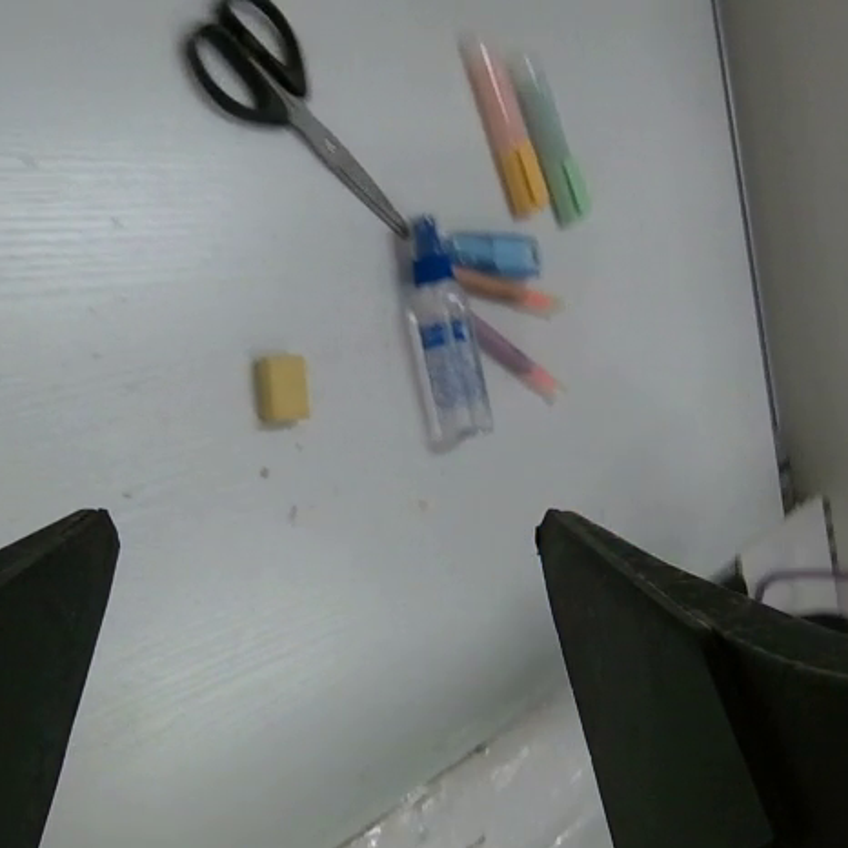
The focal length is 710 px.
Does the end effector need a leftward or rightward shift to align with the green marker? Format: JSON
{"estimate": "right"}

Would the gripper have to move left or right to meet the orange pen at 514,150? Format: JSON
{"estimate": "right"}

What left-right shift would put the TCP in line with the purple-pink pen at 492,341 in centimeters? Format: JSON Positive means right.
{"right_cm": 9}

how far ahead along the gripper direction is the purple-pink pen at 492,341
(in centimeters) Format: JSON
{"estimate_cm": 25}

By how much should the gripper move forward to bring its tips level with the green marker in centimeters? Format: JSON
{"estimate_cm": 40}

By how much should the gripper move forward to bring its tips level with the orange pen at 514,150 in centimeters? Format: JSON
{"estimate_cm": 36}

